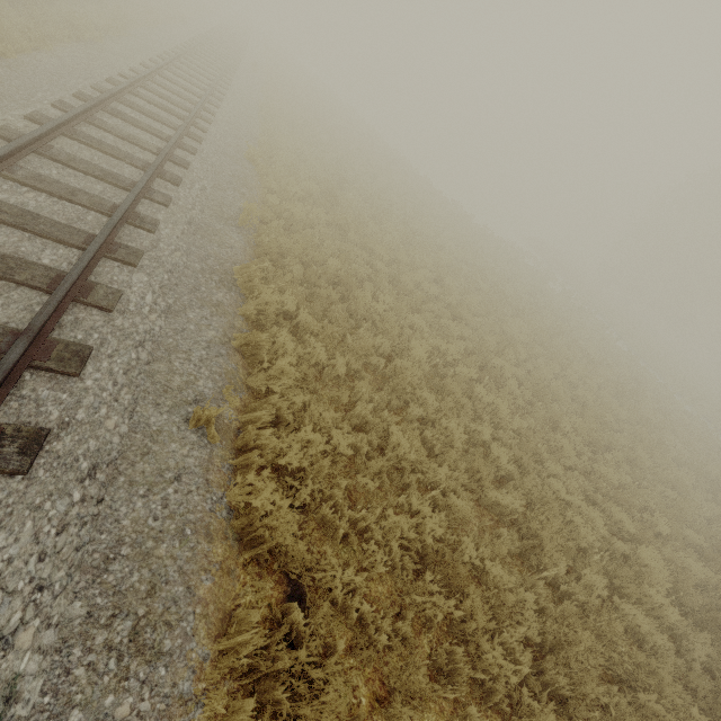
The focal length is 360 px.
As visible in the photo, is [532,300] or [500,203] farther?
[500,203]

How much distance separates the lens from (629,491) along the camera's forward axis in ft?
29.8

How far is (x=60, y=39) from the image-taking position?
35.6 ft

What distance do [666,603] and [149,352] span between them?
9190 mm

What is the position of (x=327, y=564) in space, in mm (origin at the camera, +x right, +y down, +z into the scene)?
(-378, 2326, 4102)

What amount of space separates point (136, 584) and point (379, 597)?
2.76m

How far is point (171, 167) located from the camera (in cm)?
789

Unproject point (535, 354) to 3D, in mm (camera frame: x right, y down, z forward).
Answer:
(6325, -224, 13016)

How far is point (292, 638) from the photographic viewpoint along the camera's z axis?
3.50 metres

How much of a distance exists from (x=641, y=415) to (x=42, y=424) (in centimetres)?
1900

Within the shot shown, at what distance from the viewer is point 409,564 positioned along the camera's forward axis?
467 centimetres

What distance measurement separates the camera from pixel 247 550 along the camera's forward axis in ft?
12.5

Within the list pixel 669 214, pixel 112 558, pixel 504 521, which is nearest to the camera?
pixel 112 558

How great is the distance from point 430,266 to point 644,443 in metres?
9.26

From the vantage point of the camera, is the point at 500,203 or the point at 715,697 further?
the point at 500,203

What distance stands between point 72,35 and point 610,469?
19.8 m

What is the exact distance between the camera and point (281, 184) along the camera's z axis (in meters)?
11.5

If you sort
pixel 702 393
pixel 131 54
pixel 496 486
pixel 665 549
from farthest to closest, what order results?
pixel 702 393 > pixel 131 54 > pixel 665 549 > pixel 496 486

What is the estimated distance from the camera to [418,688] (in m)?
3.49

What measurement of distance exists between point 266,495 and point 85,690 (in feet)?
6.07

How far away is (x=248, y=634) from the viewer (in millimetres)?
3070

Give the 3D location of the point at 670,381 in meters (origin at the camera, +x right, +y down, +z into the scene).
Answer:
(21.56, 1.45, 25.05)

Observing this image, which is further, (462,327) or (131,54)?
(131,54)
